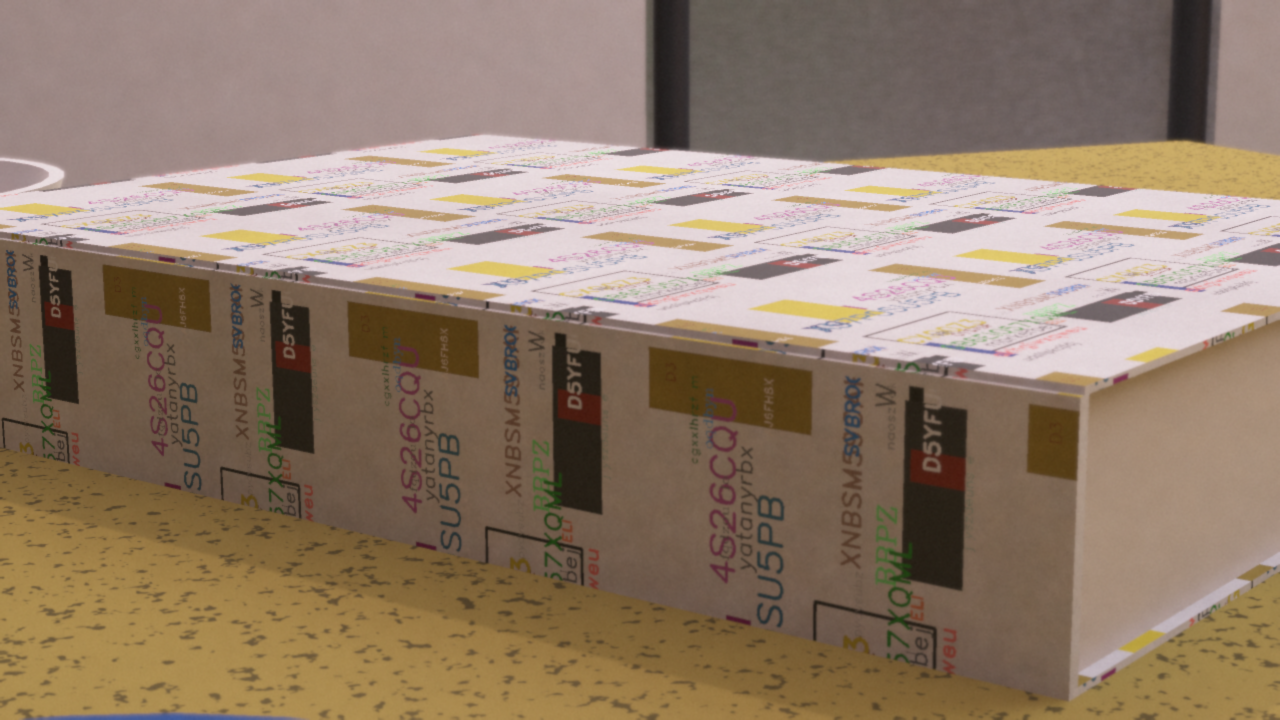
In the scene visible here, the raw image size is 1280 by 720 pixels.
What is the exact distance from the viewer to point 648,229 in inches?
13.20

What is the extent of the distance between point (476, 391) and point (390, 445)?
18 mm

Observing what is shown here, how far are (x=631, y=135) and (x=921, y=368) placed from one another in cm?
285.7

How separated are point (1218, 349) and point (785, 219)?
0.326 ft

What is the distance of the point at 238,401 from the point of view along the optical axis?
0.31 metres

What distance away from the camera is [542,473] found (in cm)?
27.5

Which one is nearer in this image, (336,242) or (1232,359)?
(1232,359)

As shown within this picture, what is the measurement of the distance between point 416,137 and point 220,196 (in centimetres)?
279.9

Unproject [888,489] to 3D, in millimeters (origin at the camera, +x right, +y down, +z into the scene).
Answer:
(27, 14, 243)

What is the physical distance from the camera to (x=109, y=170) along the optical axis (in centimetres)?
325.9

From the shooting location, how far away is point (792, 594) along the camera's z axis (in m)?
0.25

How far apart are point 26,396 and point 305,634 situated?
0.334 ft

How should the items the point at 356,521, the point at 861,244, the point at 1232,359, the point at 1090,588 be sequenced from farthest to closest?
the point at 861,244 → the point at 356,521 → the point at 1232,359 → the point at 1090,588

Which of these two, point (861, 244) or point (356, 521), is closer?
point (356, 521)

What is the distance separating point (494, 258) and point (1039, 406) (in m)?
0.10

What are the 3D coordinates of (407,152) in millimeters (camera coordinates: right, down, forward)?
(-46, -41, 437)

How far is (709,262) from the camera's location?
30.5 centimetres

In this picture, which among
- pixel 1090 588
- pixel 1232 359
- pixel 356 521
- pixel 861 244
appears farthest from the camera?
pixel 861 244

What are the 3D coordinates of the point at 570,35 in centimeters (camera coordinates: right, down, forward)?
(-9.7, -45.2, 306.9)

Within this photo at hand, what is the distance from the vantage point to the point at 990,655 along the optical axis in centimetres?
23.9

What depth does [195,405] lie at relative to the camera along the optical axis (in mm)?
313

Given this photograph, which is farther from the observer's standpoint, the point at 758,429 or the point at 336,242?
the point at 336,242

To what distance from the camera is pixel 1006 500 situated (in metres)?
0.23
